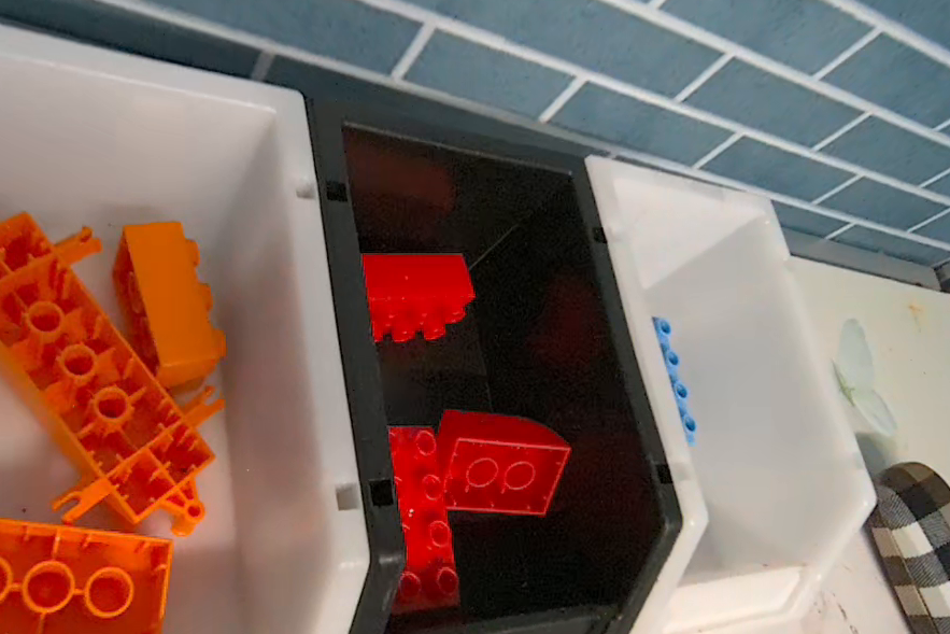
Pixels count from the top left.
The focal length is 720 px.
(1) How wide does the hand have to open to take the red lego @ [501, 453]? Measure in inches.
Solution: 1.9 inches.
